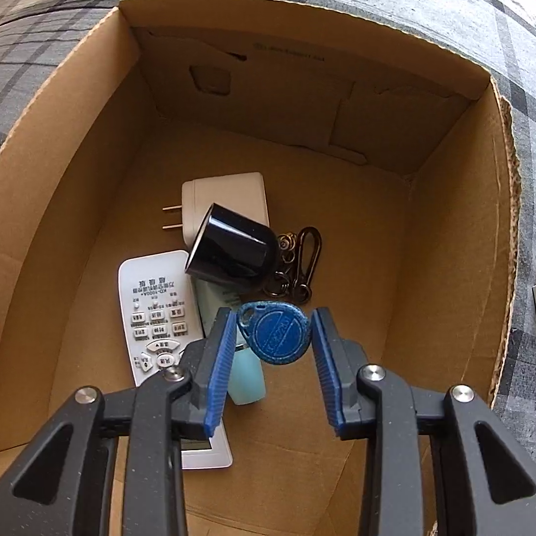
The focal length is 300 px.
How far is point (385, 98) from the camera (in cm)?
14.8
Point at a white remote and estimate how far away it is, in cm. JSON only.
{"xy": [154, 316], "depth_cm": 15.4}
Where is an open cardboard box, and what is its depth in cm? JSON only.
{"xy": [49, 172], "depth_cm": 11.9}
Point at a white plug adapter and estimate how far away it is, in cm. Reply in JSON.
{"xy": [230, 197], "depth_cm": 17.3}
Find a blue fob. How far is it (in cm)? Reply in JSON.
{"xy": [280, 333], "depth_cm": 11.8}
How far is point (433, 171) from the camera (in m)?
0.17
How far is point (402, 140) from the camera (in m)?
0.17
